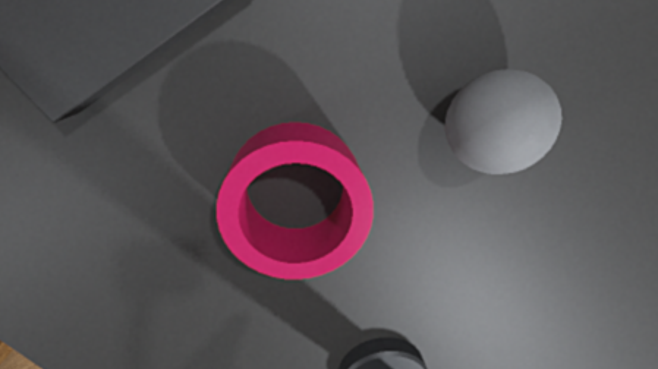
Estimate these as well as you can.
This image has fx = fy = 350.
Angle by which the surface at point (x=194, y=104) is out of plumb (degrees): 90
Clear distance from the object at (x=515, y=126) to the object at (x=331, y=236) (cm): 6.1
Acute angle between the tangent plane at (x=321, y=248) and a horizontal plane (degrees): 89
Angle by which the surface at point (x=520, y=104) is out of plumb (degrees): 56
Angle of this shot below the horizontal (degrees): 66
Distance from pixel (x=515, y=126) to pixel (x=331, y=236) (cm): 13.8
